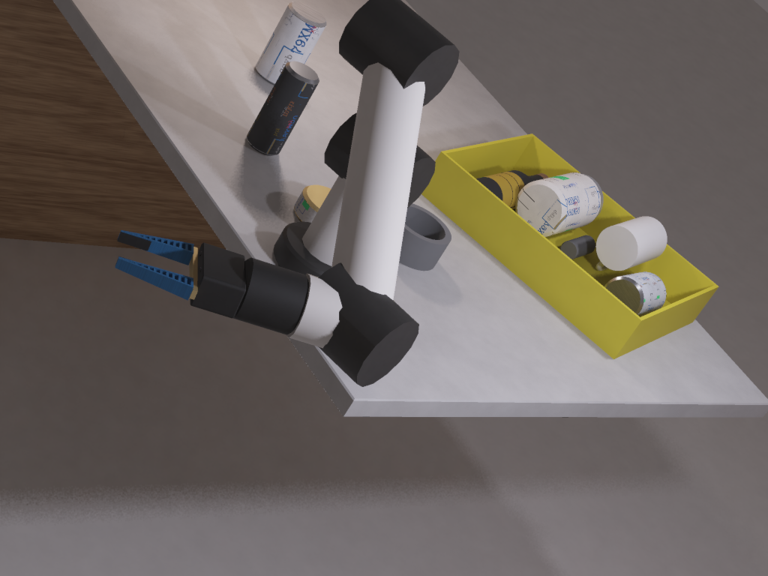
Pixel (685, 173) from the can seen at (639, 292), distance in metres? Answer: The estimated distance from the can seen at (639, 292) to pixel (685, 173) is 3.02 m.
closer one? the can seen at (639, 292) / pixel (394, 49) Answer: Out of the can seen at (639, 292) and pixel (394, 49), closest to the camera is pixel (394, 49).
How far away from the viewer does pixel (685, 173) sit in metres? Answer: The camera is separated from pixel (685, 173) by 5.51 m.
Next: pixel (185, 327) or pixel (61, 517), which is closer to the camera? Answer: Checking pixel (185, 327) against pixel (61, 517), the one with less depth is pixel (61, 517).
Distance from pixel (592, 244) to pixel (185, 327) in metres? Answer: The segment joining pixel (185, 327) and pixel (592, 244) has a length of 0.95 m.
